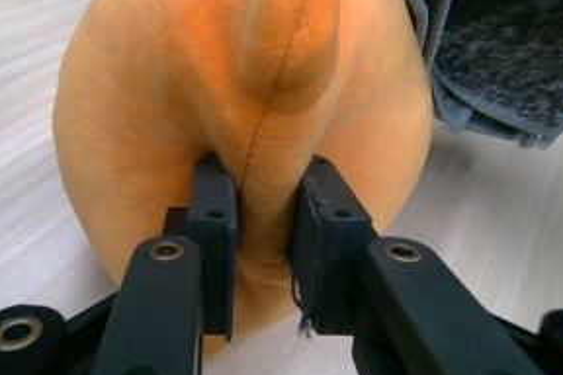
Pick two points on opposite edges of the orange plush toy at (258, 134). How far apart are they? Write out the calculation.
Actual span ≈ 10.6 cm
Edges: (53, 134), (431, 134)
Span in the image = 431 - 53 = 378 px
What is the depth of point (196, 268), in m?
0.068
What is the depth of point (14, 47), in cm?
23.1
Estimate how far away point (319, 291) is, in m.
0.078
